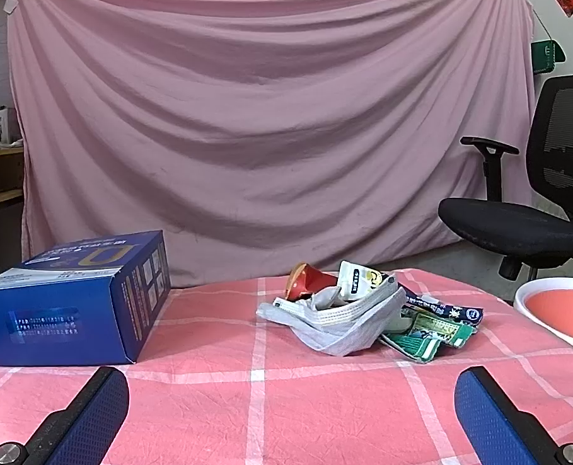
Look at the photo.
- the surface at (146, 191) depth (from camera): 111.0 centimeters
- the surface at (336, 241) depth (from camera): 121.3 centimeters
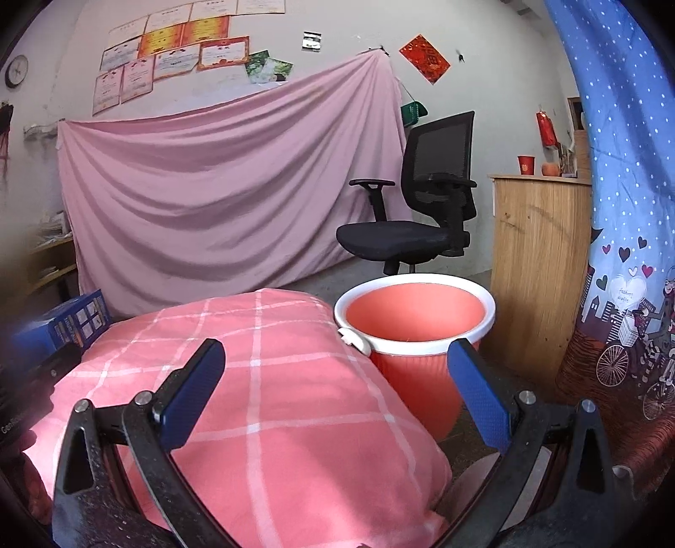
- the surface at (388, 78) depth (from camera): 112.3 centimeters
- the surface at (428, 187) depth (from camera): 106.0 centimeters
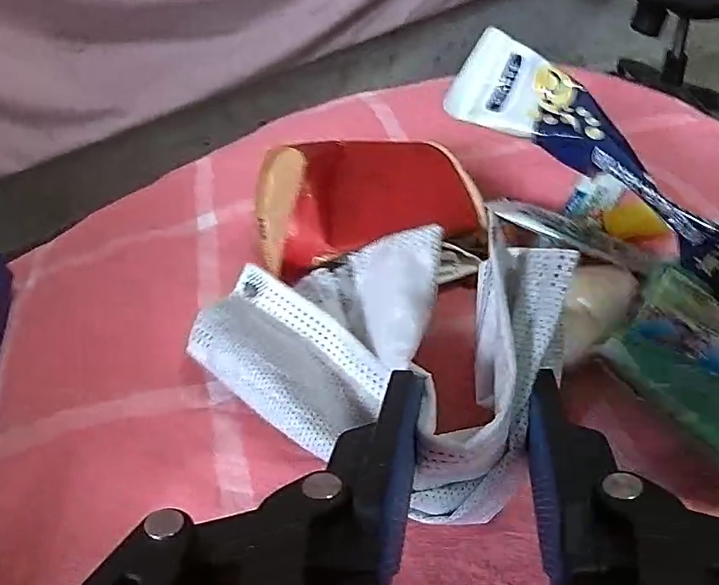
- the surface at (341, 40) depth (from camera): 91.4 centimeters
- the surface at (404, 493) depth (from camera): 9.0 centimeters
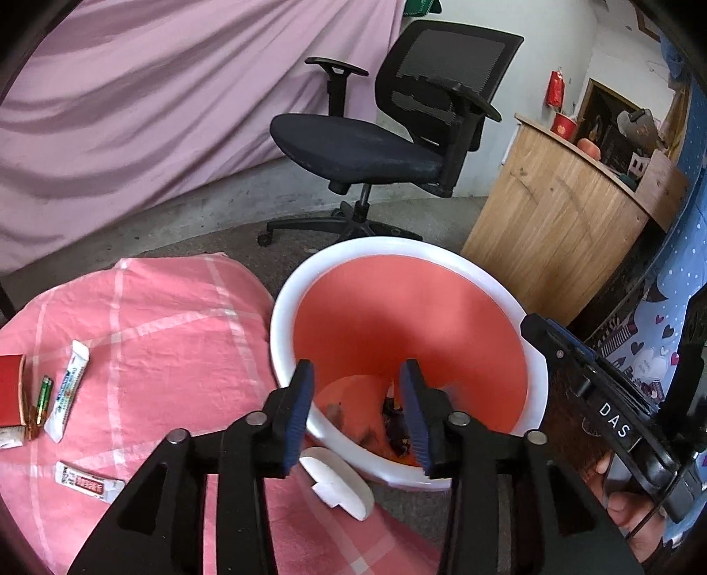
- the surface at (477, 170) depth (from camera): 165.8 centimeters
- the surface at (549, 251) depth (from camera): 53.2 centimeters
